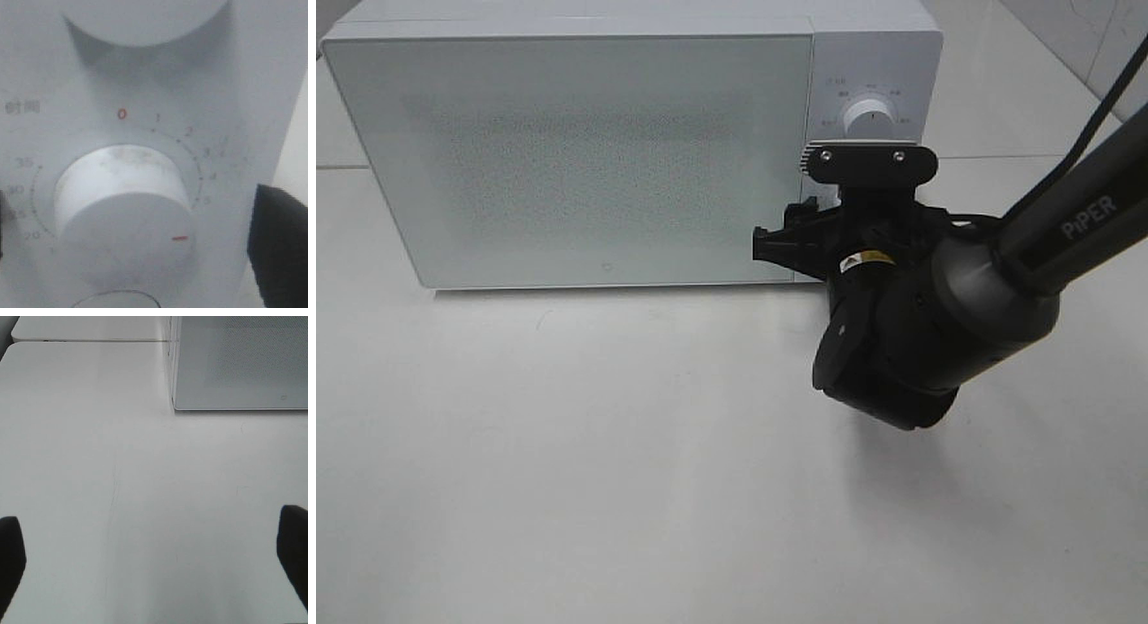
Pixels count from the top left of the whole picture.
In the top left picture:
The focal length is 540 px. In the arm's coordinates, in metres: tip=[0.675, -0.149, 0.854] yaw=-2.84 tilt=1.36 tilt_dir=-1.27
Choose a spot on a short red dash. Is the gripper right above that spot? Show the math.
Short red dash: at (179, 238)
Where the gripper would land: (139, 256)
Error right in the picture ≈ 0.009 m
Error up in the picture ≈ 0.006 m
Picture right, in the arm's axes = (cos(yaw), sin(yaw)) = (cos(-2.84), sin(-2.84)) = (-0.955, -0.297)
Picture up, in the arm's axes = (-sin(yaw), cos(yaw)) = (0.297, -0.955)
Move = error right · picture right + error up · picture up = 0.009 · (-0.955, -0.297) + 0.006 · (0.297, -0.955) = (-0.007, -0.008) m
New position = tip + move = (0.675, -0.149) + (-0.007, -0.008) = (0.668, -0.157) m
Distance to move = √((-0.007)² + (-0.008)²) = 0.011 m
Lined up (within 0.02 m)? 0.011 < 0.02, so yes
